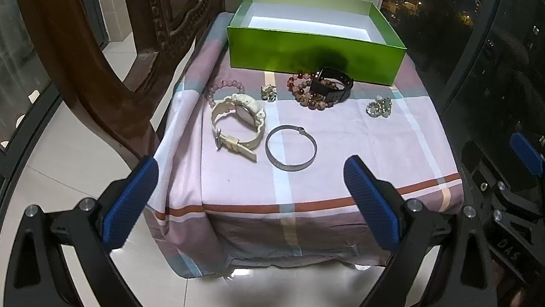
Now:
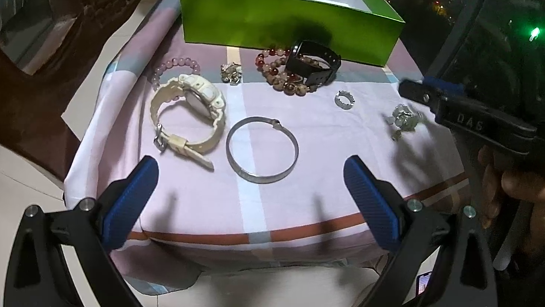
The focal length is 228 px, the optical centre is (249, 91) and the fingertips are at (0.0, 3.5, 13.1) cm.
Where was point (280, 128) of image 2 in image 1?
[304, 134]
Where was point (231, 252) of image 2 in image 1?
[264, 221]
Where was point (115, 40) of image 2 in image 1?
[180, 67]
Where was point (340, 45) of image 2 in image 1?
[354, 69]
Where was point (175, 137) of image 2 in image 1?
[231, 137]
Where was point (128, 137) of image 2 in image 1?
[193, 138]
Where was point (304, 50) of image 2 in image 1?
[325, 74]
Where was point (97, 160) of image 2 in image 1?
[173, 153]
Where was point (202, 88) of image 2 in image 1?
[250, 104]
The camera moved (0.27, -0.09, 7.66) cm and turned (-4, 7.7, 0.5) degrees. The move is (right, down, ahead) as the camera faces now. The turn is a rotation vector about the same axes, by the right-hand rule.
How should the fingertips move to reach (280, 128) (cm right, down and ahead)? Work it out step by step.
Same point in image 1: (304, 134)
Lens distortion: small
Without the rotation = (304, 134) rotated by (4, -7.7, -0.5) degrees = (272, 117)
Parallax in y = 117 - 128 = -11 px
Pixels from centre = 117 - 91 = 26 px
Depth = (focal length * move down - pixels from centre * move ahead) / parallax = (228 * (-0.09) - 26 * 7.66) / (-11) = (-20.52 - 199.16) / (-11) = -219.68 / (-11) = 20.0 cm
Right of the camera = (x - centre x) * depth / focal length = (280 - 249) * 20.0 / 228 = 2.7 cm
Down from the camera = (y - centre y) * depth / focal length = (128 - 91) * 20.0 / 228 = 3.2 cm
From the fingertips = (right, down, depth) - fingertips = (2.7, 3.2, 20.0) - (0.0, 3.5, 13.1) = (2.7, -0.3, 6.9) cm
Between the fingers? no
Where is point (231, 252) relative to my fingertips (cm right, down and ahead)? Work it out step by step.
Same point in image 1: (264, 221)
Lens distortion: too large to triangulate
Estimated depth: about 13.3 cm
Right of the camera: about -1.3 cm
Down from the camera: about 11.5 cm
From the fingertips = (right, down, depth) - fingertips = (-1.3, 11.5, 13.3) - (0.0, 3.5, 13.1) = (-1.3, 8.0, 0.2) cm
Between the fingers? no
